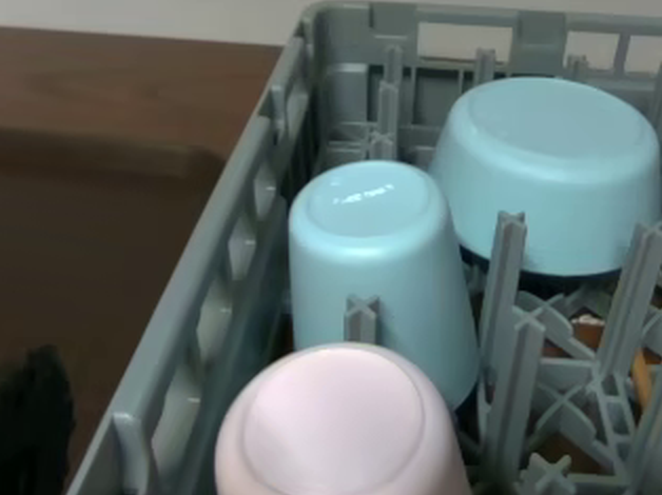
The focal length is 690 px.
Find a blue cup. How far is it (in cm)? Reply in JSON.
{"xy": [374, 230], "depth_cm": 22.6}
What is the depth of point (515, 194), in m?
0.289
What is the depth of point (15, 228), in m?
0.381
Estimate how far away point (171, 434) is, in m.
0.199
